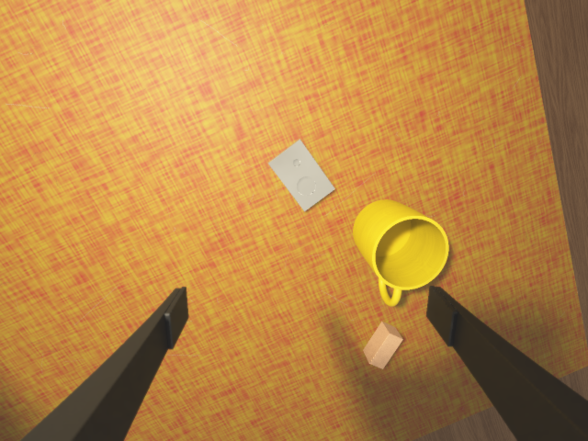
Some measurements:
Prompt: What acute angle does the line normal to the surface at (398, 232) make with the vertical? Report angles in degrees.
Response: 0

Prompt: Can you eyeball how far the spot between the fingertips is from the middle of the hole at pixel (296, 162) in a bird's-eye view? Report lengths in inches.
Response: 1.5

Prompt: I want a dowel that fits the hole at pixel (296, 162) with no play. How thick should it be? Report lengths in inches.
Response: 0.4

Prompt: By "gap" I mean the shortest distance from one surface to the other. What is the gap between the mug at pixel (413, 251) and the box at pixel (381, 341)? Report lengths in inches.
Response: 2.5

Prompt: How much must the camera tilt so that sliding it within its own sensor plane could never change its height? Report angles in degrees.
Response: 17

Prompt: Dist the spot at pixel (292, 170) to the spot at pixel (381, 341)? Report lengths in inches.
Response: 11.1

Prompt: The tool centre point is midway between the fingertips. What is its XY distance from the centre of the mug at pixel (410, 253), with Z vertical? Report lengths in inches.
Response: 6.7

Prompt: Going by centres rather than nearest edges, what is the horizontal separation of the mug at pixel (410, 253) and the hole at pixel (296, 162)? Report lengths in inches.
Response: 6.2

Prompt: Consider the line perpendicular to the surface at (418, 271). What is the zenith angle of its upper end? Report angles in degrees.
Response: 90

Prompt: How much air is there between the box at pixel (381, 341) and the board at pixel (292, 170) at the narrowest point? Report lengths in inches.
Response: 8.5

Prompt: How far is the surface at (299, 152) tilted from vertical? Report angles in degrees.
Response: 90

